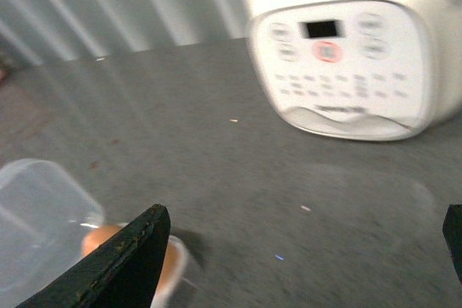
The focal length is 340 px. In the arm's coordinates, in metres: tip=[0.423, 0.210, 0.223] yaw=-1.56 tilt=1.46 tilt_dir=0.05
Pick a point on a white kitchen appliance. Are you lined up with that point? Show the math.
White kitchen appliance: pixel (366, 27)
Going straight down, the gripper lands: below the image
Error right in the image ≈ 0.054 m
Error up in the image ≈ 0.171 m
Image right, in the arm's axes = (cos(yaw), sin(yaw)) = (cos(-1.56), sin(-1.56)) = (0.011, -1.000)
Image up, in the arm's axes = (-sin(yaw), cos(yaw)) = (1.000, 0.011)
Move = error right * image right + error up * image up = 0.054 * (0.011, -1.000) + 0.171 * (1.000, 0.011) = (0.172, -0.052) m
Goal = tip + move = (0.423, 0.210) + (0.172, -0.052) = (0.595, 0.158) m
Distance to move = sqrt(0.172^2 + (-0.052)^2) = 0.180 m
Lined up (within 0.02 m)? 0.180 >= 0.02, so no
